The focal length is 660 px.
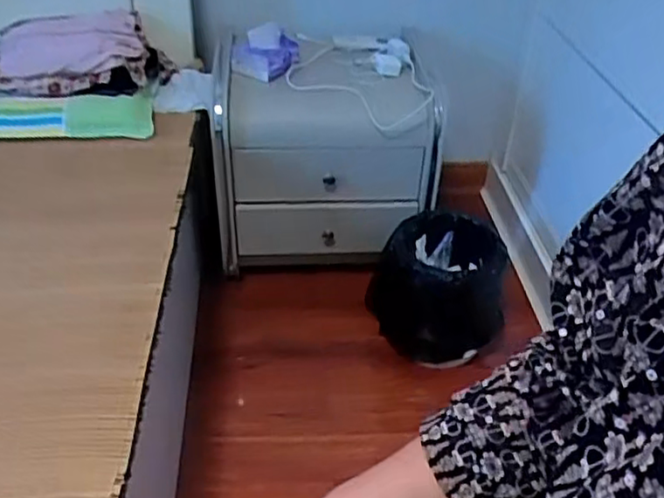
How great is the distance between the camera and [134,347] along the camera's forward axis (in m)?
0.848

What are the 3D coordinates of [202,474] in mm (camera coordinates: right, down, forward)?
(-227, 395, 1156)

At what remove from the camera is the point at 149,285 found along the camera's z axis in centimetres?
94.5

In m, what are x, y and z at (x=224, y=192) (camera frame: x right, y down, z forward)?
(-0.234, -0.122, 1.435)

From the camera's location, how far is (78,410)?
761 millimetres

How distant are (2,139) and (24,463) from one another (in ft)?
2.953

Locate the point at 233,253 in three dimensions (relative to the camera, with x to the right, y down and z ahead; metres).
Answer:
(-0.226, 0.011, 1.522)

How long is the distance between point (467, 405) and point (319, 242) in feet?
3.580

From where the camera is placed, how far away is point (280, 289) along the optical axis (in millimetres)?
1564

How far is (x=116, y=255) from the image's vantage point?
997 millimetres

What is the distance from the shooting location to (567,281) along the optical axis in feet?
1.207

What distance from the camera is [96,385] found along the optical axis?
79.5 cm

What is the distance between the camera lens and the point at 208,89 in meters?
1.429

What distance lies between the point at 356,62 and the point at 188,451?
3.137 feet

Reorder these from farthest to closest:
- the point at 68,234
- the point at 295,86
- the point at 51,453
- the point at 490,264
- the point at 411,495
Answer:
the point at 295,86, the point at 490,264, the point at 68,234, the point at 51,453, the point at 411,495

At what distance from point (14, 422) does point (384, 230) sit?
932 mm

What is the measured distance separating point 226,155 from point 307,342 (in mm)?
444

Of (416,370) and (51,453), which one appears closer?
(51,453)

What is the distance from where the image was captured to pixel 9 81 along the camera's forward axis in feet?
4.455

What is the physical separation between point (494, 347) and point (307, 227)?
1.609 ft

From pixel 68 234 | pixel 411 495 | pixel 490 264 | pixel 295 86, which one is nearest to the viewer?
pixel 411 495

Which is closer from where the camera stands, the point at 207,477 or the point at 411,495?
the point at 411,495
